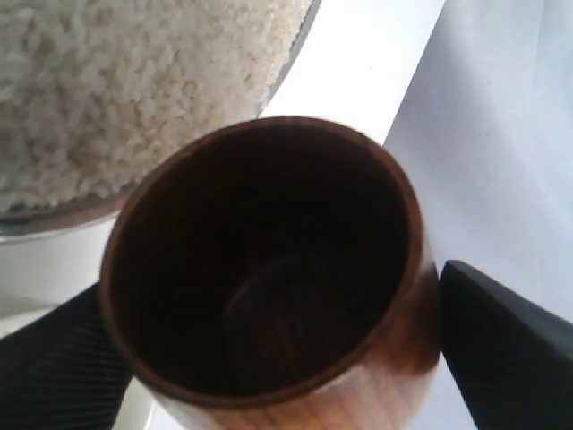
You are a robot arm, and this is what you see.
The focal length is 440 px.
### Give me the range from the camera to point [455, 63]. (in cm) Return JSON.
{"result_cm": 62.0}

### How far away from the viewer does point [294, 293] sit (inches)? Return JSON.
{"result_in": 5.7}

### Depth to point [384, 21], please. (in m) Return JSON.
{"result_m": 0.355}

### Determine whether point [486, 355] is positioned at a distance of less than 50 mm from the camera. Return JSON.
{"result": false}

